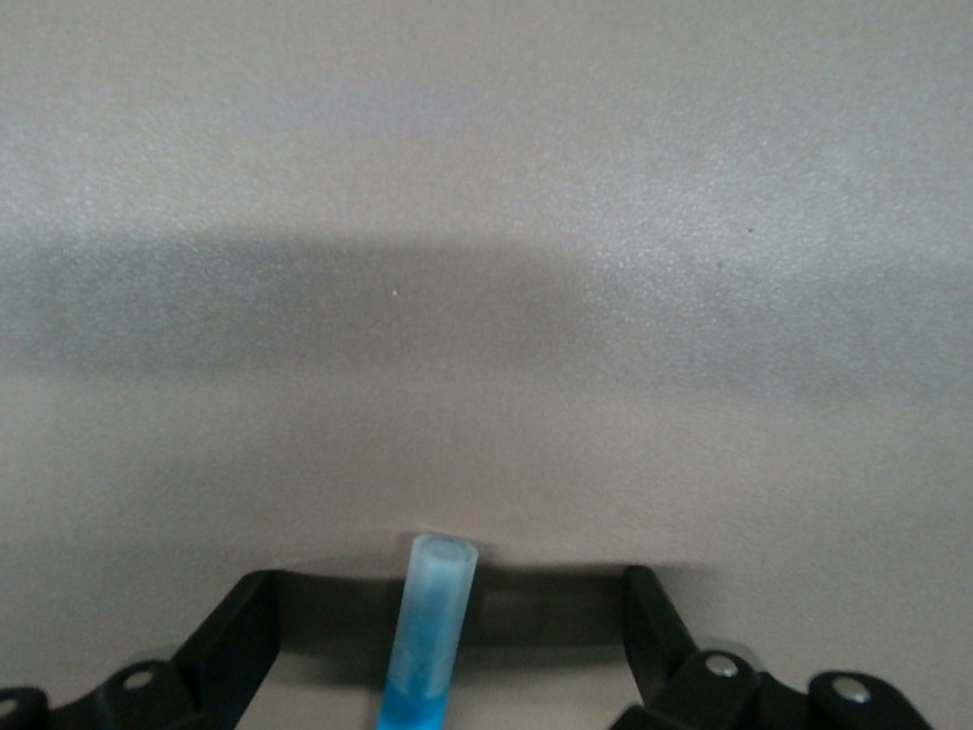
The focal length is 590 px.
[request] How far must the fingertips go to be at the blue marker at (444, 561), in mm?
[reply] 33 millimetres
